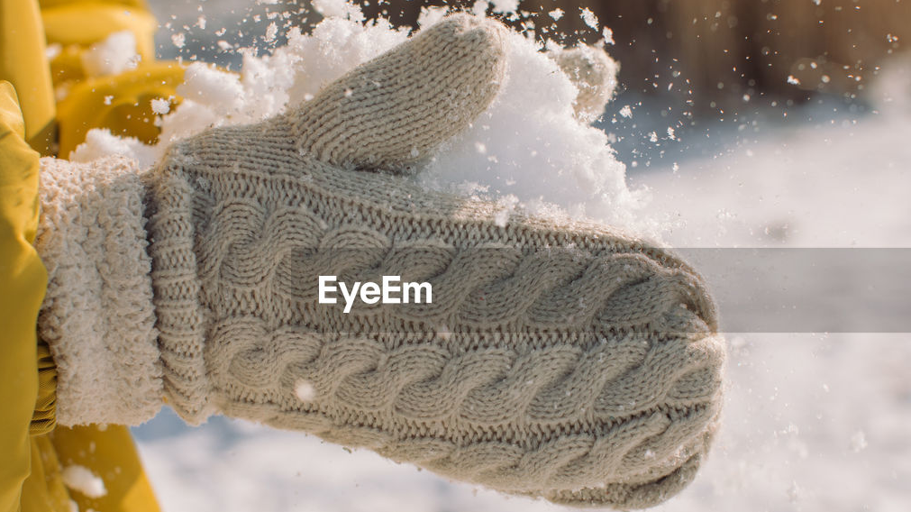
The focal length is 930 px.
[INFO] the white knit sweater cuff at (98,292) distance to camera: 32cm
[INFO] Euclidean distance the clump of snow at (470,161) to the cream knitted mitten at (381,375): 10cm
[INFO] the cream knitted mitten at (381,375) depth from viewpoint: 35cm
[INFO] the cream knitted mitten at (381,375) size along longest axis: 26cm
[INFO] the white knit sweater cuff at (98,292) major axis length: 9cm
